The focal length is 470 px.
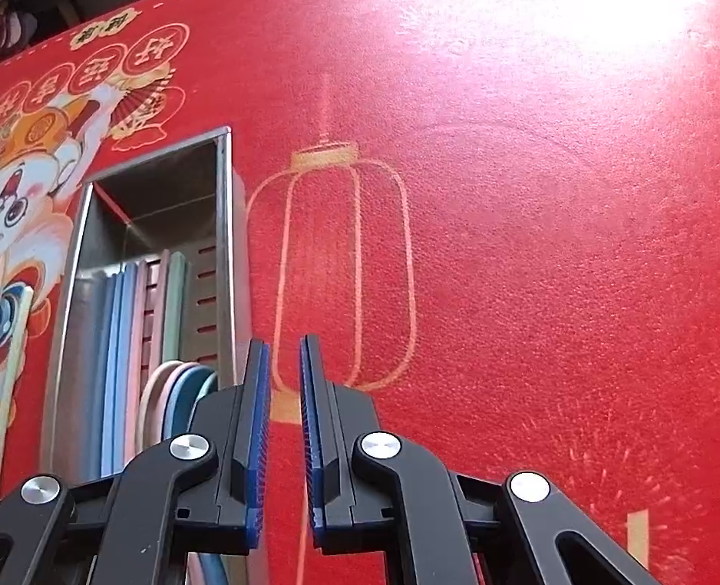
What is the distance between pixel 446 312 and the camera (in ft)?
0.68

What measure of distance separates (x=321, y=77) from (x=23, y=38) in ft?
2.67

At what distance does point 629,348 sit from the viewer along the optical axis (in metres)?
0.18

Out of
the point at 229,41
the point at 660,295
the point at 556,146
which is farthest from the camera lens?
the point at 229,41

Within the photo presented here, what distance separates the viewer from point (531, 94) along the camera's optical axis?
0.842 feet

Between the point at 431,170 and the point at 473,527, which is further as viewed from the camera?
the point at 431,170

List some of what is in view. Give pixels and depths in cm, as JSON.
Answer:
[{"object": "tray", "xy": [228, 209], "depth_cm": 20.4}, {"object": "green chopstick", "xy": [13, 371], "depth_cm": 23.3}]

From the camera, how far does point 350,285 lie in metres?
0.22

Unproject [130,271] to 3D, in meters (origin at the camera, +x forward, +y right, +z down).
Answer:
(0.243, -0.127, -0.010)

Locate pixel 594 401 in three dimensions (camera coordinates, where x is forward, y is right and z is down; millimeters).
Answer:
(177, 98, 46)

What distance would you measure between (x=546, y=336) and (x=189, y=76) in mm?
319

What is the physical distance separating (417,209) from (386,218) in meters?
0.02

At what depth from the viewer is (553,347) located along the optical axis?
0.19m

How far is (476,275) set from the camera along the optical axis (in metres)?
0.21

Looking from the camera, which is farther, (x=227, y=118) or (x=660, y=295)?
(x=227, y=118)

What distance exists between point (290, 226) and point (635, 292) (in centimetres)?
17.6

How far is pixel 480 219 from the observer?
0.739 feet

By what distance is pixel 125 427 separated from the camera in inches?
8.00
